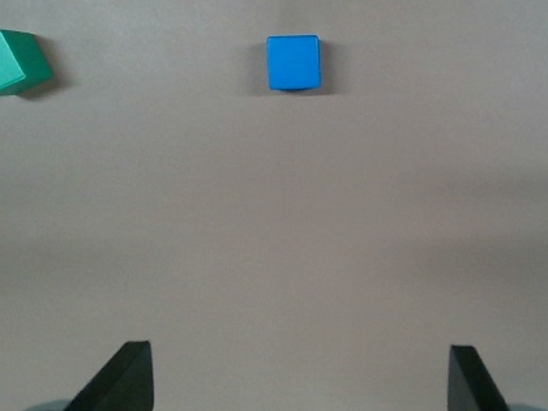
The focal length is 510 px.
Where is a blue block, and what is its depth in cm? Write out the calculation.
Location: (294, 64)
Edges: (293, 36), (295, 91)
Apparent span = sqrt((295 - 293)^2 + (91 - 36)^2) = 55 px
Actual span ≈ 5.1 cm
Depth = focal length * actual span / apparent span = 510 * 5.1 / 55 = 47.3 cm
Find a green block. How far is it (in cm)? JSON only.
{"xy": [5, 64], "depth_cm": 47.7}
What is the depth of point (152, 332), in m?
0.587
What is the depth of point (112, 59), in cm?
52.7
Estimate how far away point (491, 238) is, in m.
0.568
